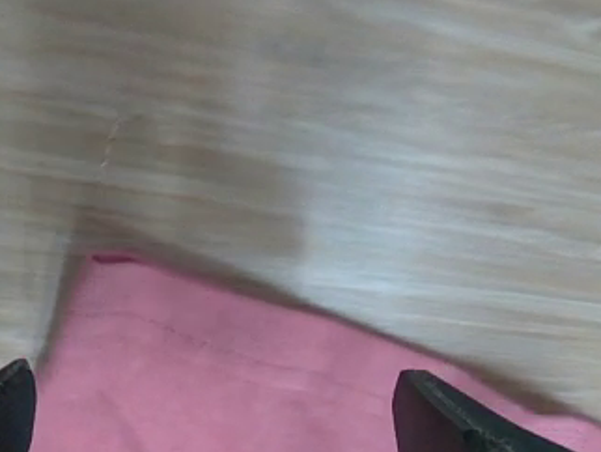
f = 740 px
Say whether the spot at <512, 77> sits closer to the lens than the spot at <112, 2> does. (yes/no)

No

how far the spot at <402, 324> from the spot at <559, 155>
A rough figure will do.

6 cm

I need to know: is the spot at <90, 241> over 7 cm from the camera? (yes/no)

Yes

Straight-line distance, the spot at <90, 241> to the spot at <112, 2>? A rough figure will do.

5 cm

